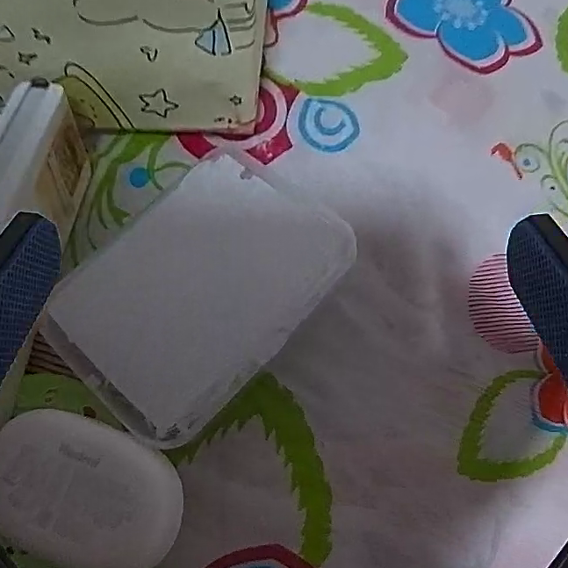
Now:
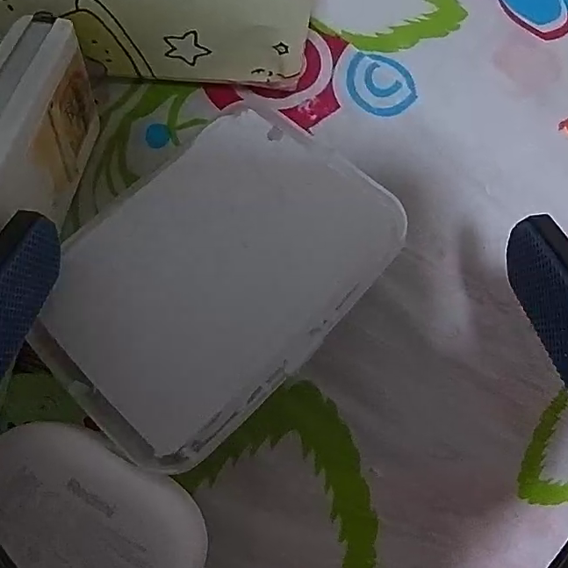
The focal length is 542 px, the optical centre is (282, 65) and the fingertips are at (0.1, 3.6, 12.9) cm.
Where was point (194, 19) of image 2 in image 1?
[161, 80]
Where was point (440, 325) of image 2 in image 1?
[384, 327]
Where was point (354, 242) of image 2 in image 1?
[310, 259]
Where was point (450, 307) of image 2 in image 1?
[393, 312]
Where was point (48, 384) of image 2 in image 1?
[53, 381]
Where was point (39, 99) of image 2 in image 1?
[39, 150]
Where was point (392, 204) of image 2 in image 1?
[342, 227]
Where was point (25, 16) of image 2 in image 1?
[24, 82]
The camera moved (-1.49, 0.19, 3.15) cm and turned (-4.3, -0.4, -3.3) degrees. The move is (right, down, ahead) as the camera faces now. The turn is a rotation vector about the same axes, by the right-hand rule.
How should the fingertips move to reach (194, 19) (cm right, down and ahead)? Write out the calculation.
Same point in image 1: (161, 80)
Lens distortion: small
Corrected for the turn = (161, 80) rotated by (4.3, 0.4, 3.3) degrees = (165, 32)
Disparity in x = 165 - 194 = -29 px
Pixels from centre = 165 - 282 = -117 px
Depth = (focal length * move right - pixels from centre * move ahead) / disparity = (542 * (-1.49) - (-117) * 3.15) / (-29) = (-807.58 - (-368.55)) / (-29) = -439.03 / (-29) = 15.1 cm
Right of the camera = (x - centre x) * depth / focal length = (194 - 282) * 15.1 / 542 = -2.5 cm
Down from the camera = (y - centre y) * depth / focal length = (19 - 65) * 15.1 / 542 = -1.3 cm
Offset = (right, down, depth) - fingertips = (-2.5, -1.3, 15.1) - (0.1, 3.6, 12.9) = (-2.6, -4.9, 2.2) cm
Between the fingers? no
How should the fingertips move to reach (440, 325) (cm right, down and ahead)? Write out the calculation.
Same point in image 1: (384, 327)
Lens distortion: too large to triangulate
Depth by eye ≈ 13.0 cm
Right of the camera ≈ 4.3 cm
Down from the camera ≈ 7.0 cm
Offset = (right, down, depth) - fingertips = (4.3, 7.0, 13.0) - (0.1, 3.6, 12.9) = (4.2, 3.4, 0.1) cm
Between the fingers? no
